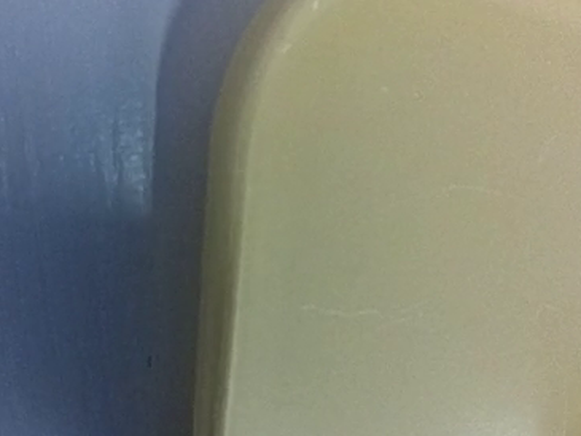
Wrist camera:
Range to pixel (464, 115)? 90 mm
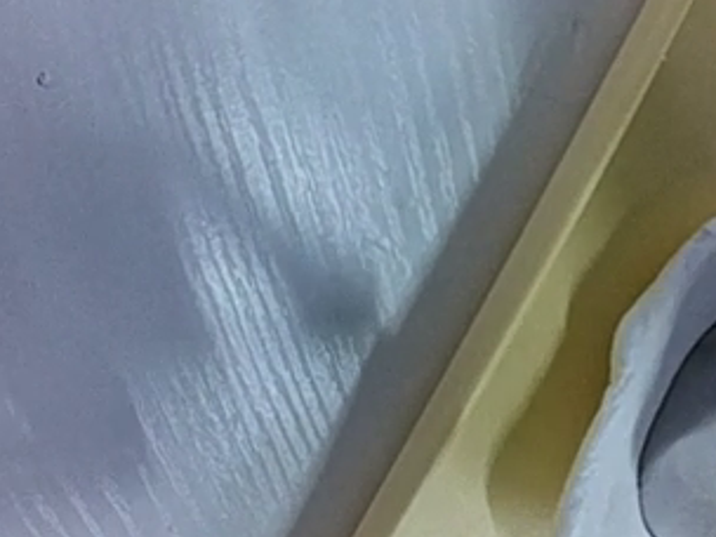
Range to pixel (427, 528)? 141 mm
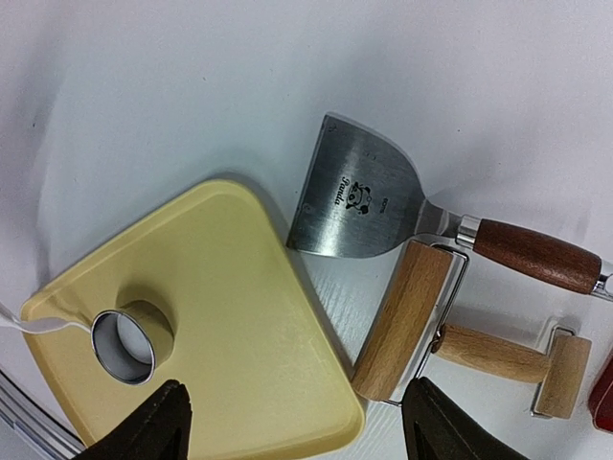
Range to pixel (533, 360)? 174 mm
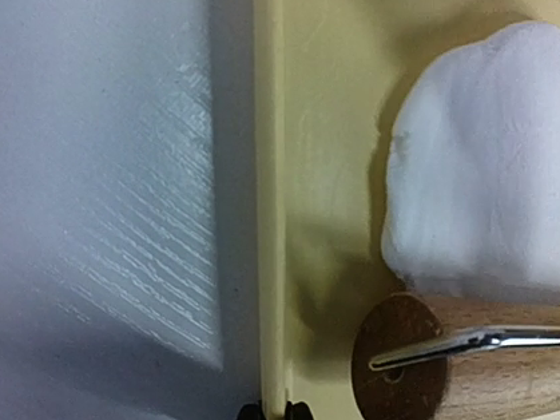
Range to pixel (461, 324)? 73 mm
